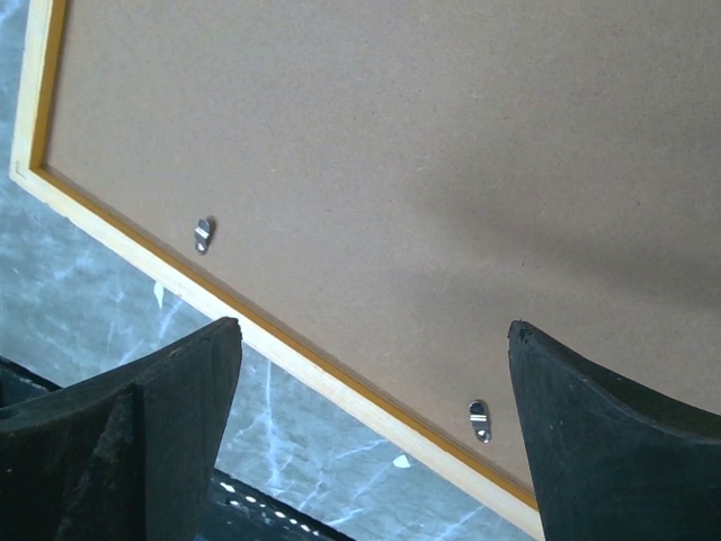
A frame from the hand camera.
### From this vantage point, how far off is the surface at (664, 40)? Tell me briefly.
170 mm or so.

### Say whether the surface at (674, 424) sits closer to the lens than the surface at (407, 514) does.
yes

### Estimate how far from the lens the surface at (702, 187) is. Tell me briefly.
It's roughly 179 mm from the lens.

